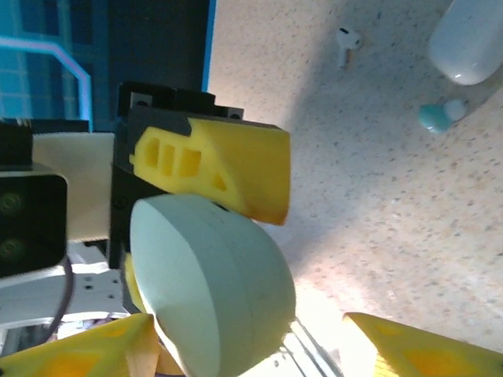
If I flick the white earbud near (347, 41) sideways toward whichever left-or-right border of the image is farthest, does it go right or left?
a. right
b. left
b. left

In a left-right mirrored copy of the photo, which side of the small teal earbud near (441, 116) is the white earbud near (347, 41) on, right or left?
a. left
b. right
b. right

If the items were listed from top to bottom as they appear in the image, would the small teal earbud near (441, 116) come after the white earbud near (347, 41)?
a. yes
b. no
a. yes

